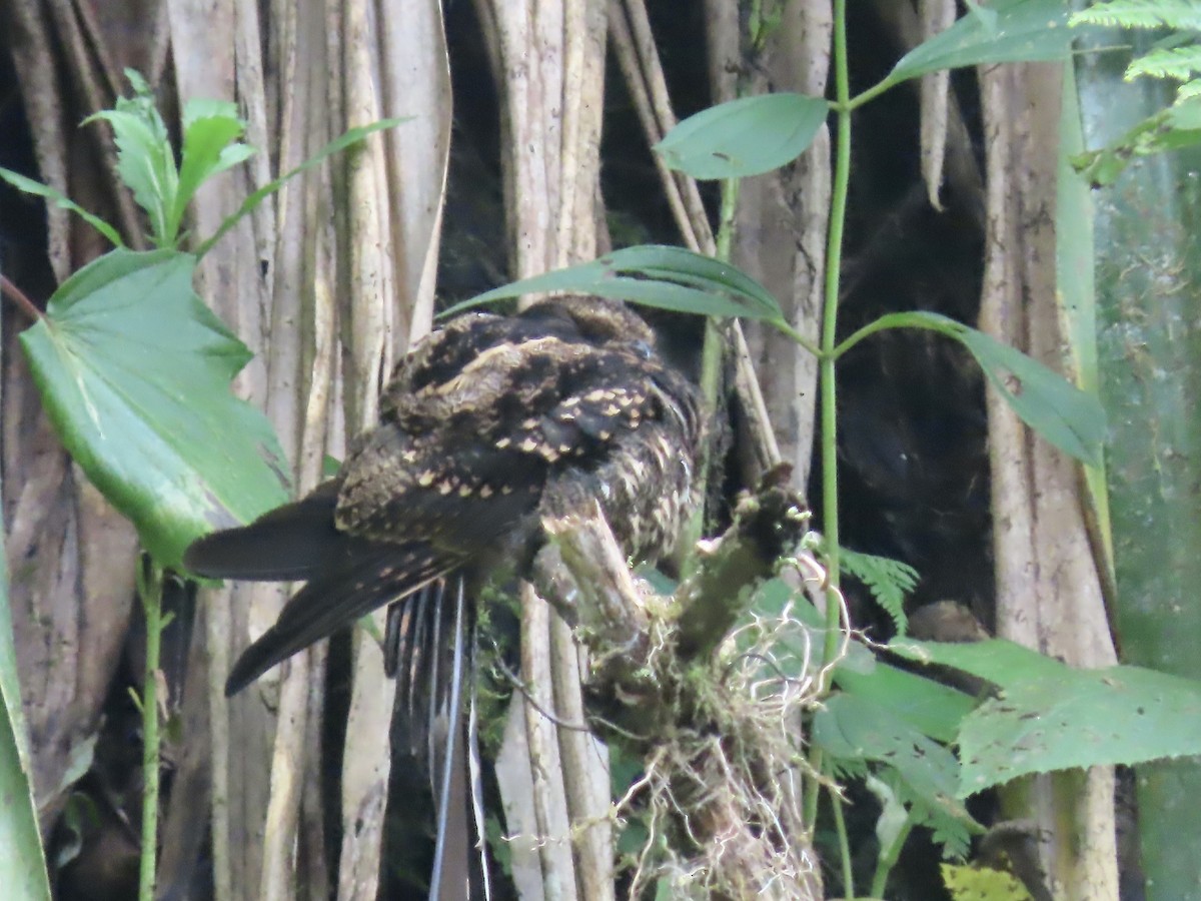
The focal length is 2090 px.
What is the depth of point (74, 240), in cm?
77.5
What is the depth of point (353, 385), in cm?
69.1
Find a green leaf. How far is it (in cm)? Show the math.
Location: (653, 284)
Opposite edges: (440, 313), (775, 299)
Size in pixels = sqrt((775 - 440)**2 + (313 - 299)**2) = 335 px
Physical size ~ 10.0 cm
Distance = focal length * physical size / size in pixels = 2090 * 10.0 / 335 = 62.4 cm
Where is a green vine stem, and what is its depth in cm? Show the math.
Location: (713, 368)
Opposite edges: (687, 575), (731, 178)
Size in pixels = sqrt((731 - 687)**2 + (575 - 178)**2) = 399 px
Physical size ~ 15.4 cm
Distance = focal length * physical size / size in pixels = 2090 * 15.4 / 399 = 80.7 cm
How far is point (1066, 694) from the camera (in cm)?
61.3
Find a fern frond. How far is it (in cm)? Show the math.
Location: (883, 582)
Opposite edges: (842, 548), (908, 619)
Size in pixels = sqrt((908 - 842)**2 + (619 - 548)**2) = 97 px
Physical size ~ 3.4 cm
Distance = focal length * physical size / size in pixels = 2090 * 3.4 / 97 = 73.3 cm
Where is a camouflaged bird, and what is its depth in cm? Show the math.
Location: (476, 474)
Opposite edges: (228, 679), (672, 368)
Size in pixels = sqrt((672 - 228)**2 + (679 - 368)**2) = 542 px
Physical size ~ 16.1 cm
Distance = focal length * physical size / size in pixels = 2090 * 16.1 / 542 = 62.1 cm
